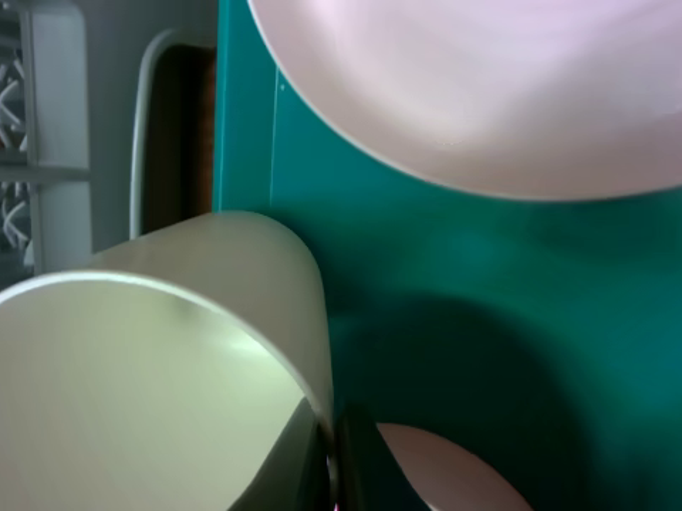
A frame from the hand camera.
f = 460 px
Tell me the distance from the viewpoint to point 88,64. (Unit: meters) 0.139 meters or so.
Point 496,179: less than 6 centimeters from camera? no
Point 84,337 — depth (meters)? That's 0.113 meters.
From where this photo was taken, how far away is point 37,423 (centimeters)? 10.2 centimeters or so.
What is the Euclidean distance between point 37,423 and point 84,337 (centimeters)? Best guess: 2.1 centimeters.
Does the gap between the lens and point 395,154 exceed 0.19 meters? no
